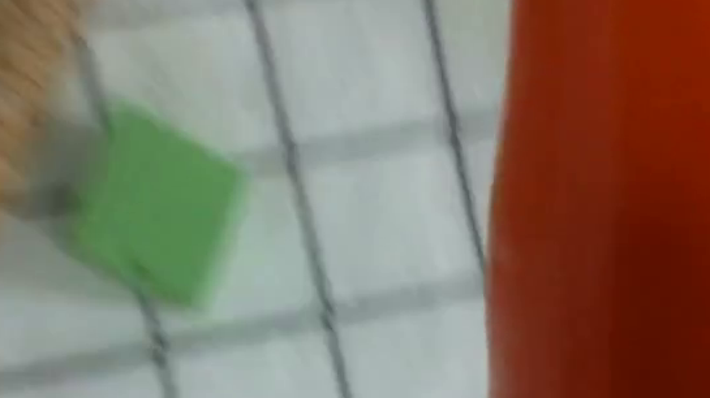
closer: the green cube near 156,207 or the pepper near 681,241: The pepper
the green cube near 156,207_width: 1.5 inches
